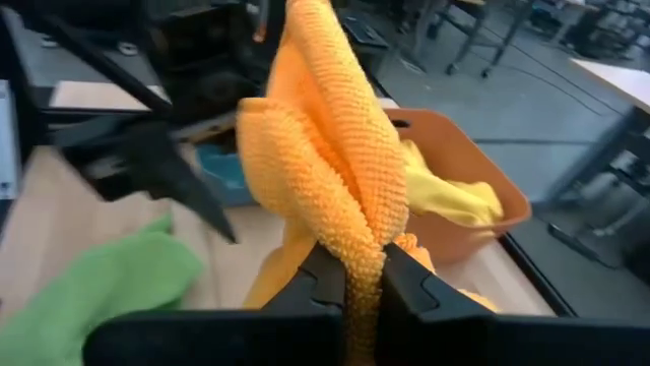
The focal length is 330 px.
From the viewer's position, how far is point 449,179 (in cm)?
62.2

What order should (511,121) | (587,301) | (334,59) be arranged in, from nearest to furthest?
(334,59) → (587,301) → (511,121)

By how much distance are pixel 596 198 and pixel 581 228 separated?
0.497 meters

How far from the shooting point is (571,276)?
5.726 feet

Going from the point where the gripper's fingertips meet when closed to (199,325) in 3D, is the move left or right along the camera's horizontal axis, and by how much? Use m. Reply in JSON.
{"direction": "left", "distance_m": 0.024}

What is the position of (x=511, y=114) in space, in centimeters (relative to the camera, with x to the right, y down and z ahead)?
(169.7, -64.5, 300.4)

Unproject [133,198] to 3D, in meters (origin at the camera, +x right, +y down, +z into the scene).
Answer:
(-0.269, 0.020, 0.456)

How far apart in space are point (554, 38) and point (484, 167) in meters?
5.078

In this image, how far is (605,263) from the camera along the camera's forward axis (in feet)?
6.154

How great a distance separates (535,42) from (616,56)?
0.935 meters

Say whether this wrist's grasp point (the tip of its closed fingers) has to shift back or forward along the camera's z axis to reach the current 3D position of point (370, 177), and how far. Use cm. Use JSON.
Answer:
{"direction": "back", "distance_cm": 1.9}

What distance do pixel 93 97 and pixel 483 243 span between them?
2.258 feet

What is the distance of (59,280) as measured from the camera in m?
0.293

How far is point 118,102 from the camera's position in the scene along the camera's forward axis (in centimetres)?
57.3

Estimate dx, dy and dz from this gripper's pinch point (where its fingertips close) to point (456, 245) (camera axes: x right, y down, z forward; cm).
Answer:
(17.3, 6.7, 35.5)

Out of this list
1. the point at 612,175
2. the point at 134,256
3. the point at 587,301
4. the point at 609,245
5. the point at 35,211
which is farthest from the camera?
the point at 612,175

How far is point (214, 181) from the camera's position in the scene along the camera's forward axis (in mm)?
444

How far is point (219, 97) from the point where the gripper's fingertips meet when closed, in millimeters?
142

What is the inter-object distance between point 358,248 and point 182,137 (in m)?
0.162

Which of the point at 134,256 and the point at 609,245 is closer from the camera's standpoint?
the point at 134,256

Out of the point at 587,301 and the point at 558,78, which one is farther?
the point at 558,78

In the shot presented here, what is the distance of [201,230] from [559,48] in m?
5.616

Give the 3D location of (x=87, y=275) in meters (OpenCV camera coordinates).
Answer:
(-0.221, 0.084, 0.302)

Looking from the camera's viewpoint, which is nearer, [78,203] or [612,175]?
[78,203]

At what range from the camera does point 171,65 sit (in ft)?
0.628

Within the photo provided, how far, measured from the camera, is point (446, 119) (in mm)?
614

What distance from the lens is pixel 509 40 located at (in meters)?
3.513
